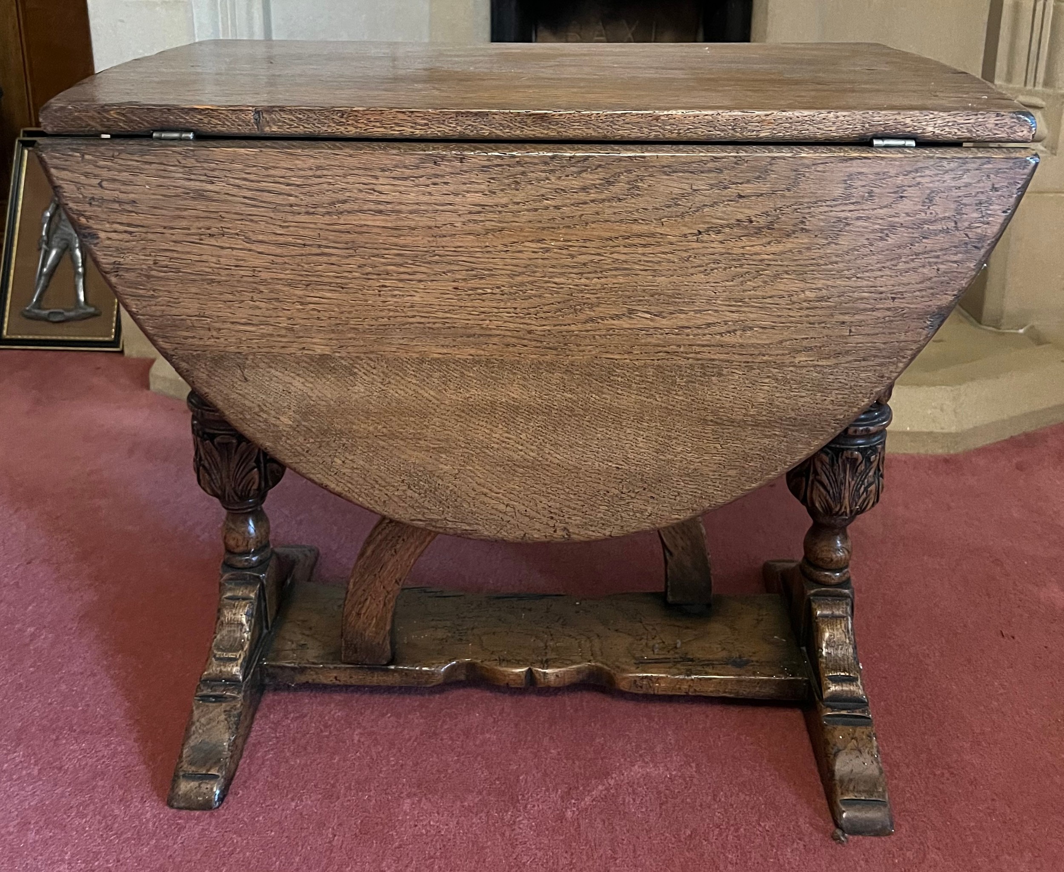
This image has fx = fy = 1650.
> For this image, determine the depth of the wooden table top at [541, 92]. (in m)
1.467 metres
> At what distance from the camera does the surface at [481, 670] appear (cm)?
167.3 centimetres
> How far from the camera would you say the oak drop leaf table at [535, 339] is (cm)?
142.8 centimetres
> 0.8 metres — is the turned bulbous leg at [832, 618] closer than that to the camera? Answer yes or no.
no
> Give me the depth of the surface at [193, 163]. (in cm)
138.6 centimetres
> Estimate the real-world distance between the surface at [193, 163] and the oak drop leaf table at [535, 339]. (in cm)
32.6 centimetres
